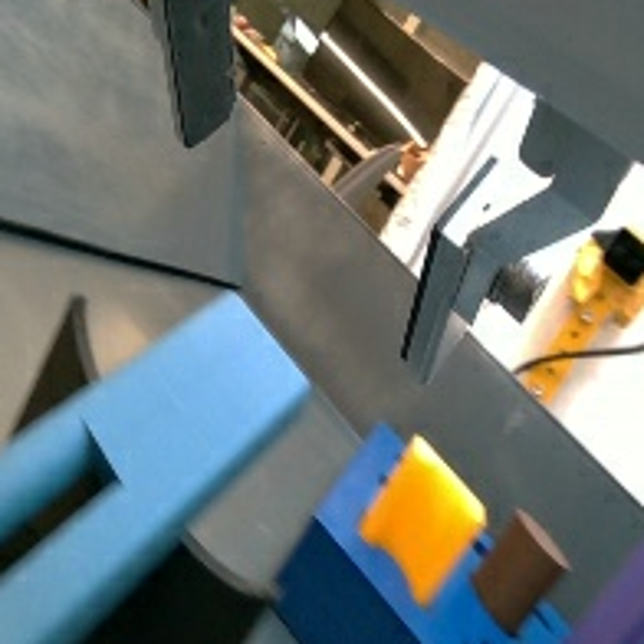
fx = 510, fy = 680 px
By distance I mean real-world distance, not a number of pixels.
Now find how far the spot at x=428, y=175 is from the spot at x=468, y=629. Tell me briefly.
roughly 45.0 centimeters
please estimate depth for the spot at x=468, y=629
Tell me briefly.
Close to 31.7 centimeters.
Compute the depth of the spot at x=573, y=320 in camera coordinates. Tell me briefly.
Depth: 59.7 centimeters.
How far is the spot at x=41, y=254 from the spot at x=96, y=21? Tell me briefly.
approx 19.1 centimeters
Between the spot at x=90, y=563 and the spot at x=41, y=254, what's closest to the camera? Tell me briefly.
The nearer one is the spot at x=90, y=563.
